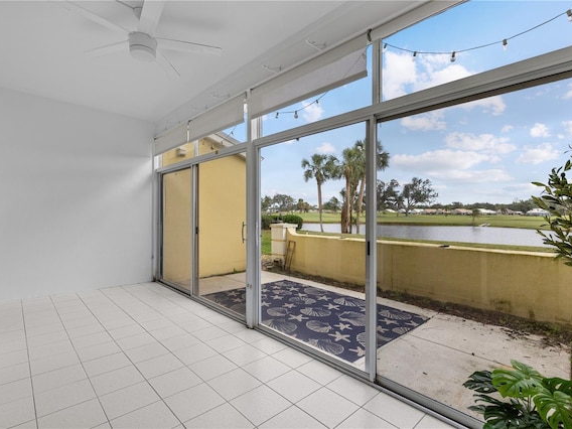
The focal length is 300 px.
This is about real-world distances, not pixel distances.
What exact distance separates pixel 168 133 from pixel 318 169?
3.45m

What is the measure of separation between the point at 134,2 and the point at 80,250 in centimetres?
398

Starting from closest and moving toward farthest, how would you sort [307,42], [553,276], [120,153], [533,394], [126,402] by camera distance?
[533,394] → [553,276] → [126,402] → [307,42] → [120,153]

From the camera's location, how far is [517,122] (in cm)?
178

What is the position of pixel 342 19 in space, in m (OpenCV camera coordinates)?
(0.46, -1.58, 2.44)

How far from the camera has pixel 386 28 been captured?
2317 millimetres

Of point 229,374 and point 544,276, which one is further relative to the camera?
point 229,374

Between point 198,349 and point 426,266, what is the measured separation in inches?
87.0

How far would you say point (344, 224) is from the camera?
105 inches

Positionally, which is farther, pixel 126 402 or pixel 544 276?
pixel 126 402

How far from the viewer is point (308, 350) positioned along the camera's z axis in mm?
2839

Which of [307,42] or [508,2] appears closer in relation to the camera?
[508,2]

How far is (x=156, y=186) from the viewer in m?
5.69

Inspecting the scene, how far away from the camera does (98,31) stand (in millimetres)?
2826

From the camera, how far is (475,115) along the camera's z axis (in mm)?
1940

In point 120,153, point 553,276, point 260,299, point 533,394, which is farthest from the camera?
point 120,153

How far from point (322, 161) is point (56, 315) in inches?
150

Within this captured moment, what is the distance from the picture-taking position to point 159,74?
3.71 meters

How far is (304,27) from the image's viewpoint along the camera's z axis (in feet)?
8.94

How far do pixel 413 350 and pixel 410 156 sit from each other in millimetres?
1450

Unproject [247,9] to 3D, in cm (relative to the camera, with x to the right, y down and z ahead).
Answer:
(-32, -171, 251)

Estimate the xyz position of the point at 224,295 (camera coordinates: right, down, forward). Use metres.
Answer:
(-0.89, 1.16, 4.30)

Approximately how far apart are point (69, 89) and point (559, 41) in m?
5.25
